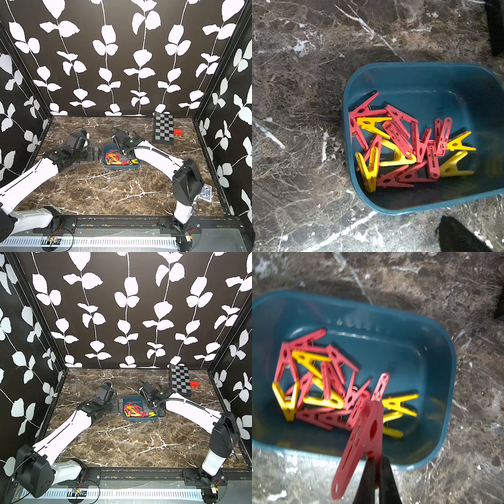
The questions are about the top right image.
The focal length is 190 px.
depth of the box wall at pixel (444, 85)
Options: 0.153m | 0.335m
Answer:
0.335m
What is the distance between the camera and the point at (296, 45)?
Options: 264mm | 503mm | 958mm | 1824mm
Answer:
264mm
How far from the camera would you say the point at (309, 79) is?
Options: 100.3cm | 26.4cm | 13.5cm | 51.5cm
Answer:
26.4cm
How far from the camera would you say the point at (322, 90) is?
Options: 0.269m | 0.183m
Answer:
0.269m
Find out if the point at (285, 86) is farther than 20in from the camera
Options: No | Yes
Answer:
No
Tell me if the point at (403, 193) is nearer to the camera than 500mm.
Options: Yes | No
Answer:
Yes
